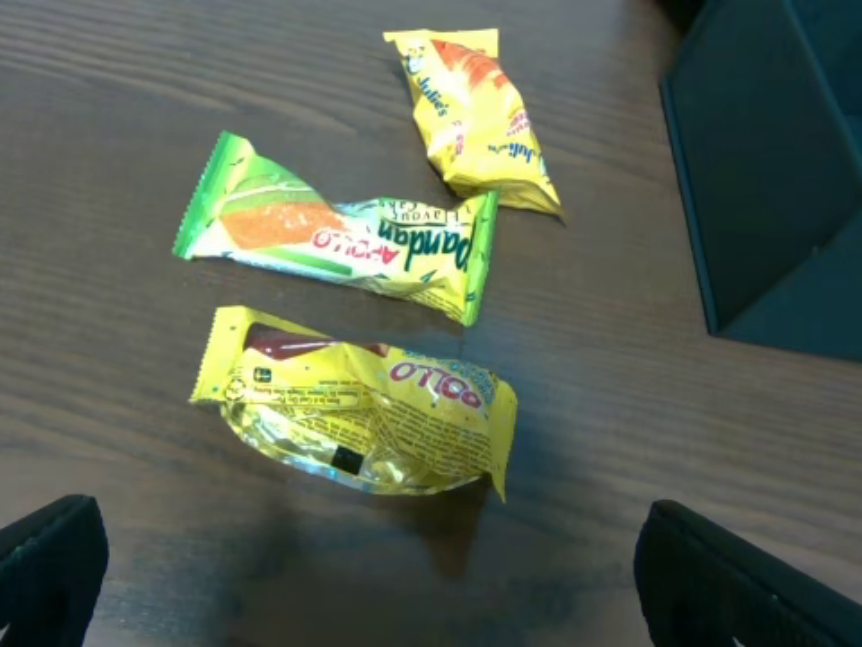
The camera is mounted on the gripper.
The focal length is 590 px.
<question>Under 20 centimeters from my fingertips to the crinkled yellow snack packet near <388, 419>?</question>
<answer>Yes</answer>
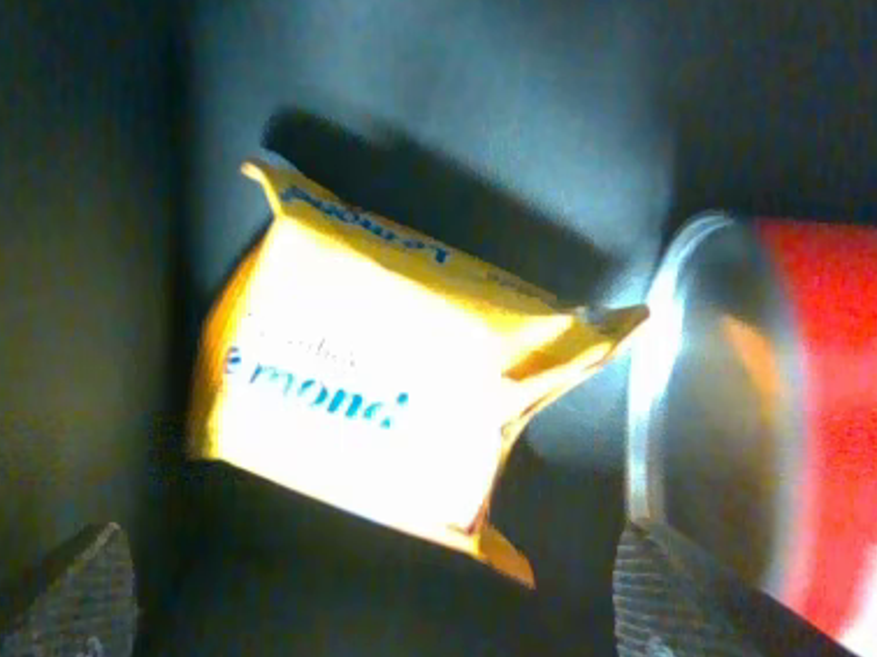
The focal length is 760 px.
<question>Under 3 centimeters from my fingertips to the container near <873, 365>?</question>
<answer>No</answer>
